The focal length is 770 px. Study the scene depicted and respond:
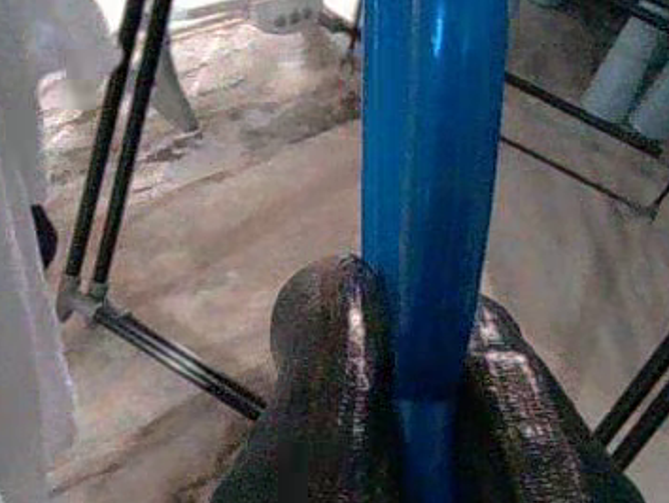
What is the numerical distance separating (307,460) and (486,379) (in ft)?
0.06

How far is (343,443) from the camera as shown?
2.43 inches

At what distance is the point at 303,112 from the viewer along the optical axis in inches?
46.73

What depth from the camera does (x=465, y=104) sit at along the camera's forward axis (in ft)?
0.21

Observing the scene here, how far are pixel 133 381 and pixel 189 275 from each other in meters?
0.18

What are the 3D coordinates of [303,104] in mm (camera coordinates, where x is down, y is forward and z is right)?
(-222, 1199, -48)

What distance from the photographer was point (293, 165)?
1.12 meters

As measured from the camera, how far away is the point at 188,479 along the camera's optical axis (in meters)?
0.76

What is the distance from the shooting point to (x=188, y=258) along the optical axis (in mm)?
978

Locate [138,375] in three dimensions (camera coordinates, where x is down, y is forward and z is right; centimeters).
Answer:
(13.4, 82.4, -21.2)

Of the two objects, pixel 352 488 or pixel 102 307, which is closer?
pixel 352 488

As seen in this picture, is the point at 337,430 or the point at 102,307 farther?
the point at 102,307

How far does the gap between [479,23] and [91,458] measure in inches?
30.48

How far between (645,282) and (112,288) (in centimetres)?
68.8

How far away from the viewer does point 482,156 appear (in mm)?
64

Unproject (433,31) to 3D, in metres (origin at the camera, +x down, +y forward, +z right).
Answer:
(-0.018, 0.065, 0.008)

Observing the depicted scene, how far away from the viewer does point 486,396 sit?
0.223 ft

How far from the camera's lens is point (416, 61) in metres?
0.07

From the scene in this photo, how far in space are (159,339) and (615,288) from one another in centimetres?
58.7
